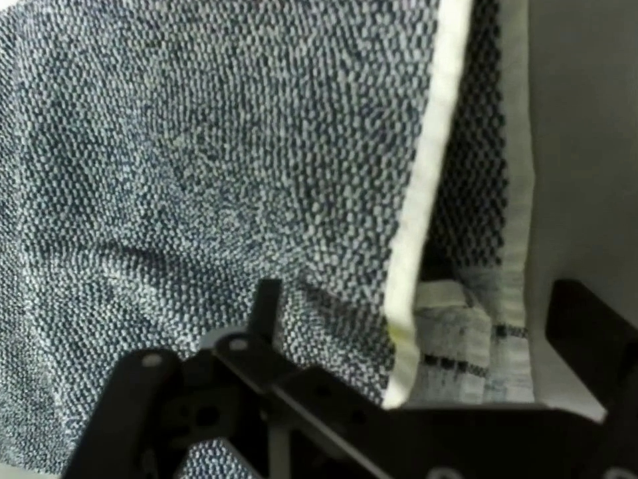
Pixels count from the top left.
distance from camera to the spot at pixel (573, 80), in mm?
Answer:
144
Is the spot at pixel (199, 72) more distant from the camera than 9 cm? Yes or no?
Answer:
Yes
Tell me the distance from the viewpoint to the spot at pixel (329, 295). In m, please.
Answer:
0.158
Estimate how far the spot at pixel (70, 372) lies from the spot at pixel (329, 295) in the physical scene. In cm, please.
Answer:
13.9
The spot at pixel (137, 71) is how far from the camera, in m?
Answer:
0.188
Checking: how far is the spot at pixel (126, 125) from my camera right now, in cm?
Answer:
19.5
